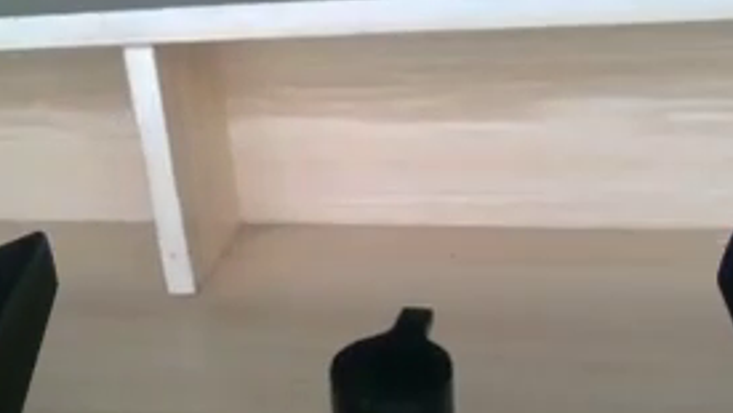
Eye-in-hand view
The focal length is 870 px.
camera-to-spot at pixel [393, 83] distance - 21.6 in
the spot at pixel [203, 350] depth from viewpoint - 18.9 in
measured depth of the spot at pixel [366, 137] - 22.4 in
